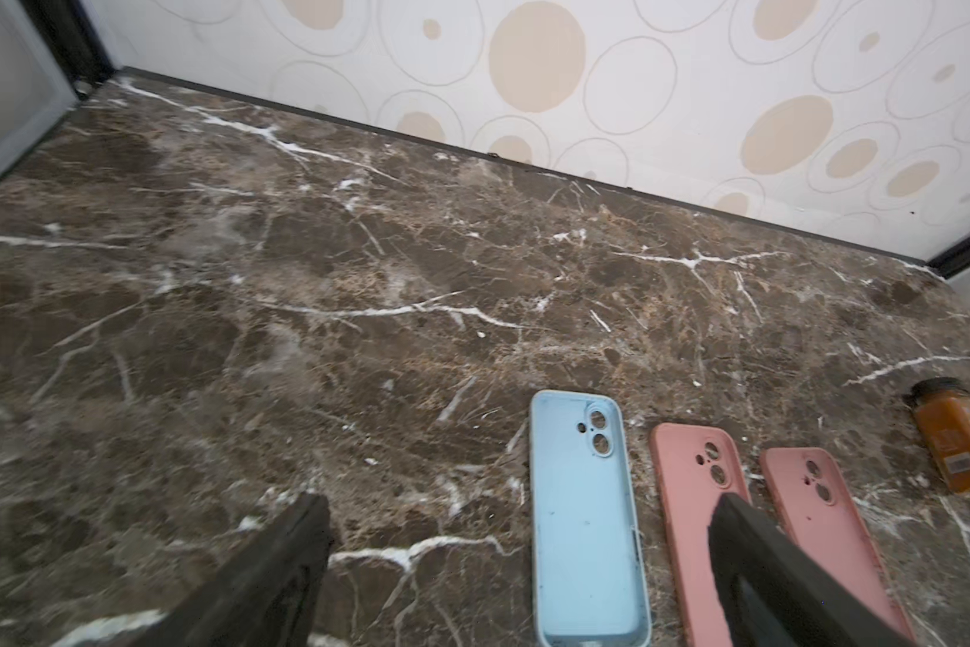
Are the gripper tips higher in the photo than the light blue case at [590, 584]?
Yes.
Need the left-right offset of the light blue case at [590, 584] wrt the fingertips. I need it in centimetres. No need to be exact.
5 centimetres right, more or less.
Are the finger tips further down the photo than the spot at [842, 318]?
Yes.
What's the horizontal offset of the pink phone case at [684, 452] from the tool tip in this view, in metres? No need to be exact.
Approximately 0.14 metres right.
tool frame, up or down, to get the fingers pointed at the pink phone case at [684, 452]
Move down.
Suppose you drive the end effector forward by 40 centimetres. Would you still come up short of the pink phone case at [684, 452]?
no
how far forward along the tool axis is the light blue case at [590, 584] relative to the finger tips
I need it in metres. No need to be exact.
About 0.09 metres, forward only.
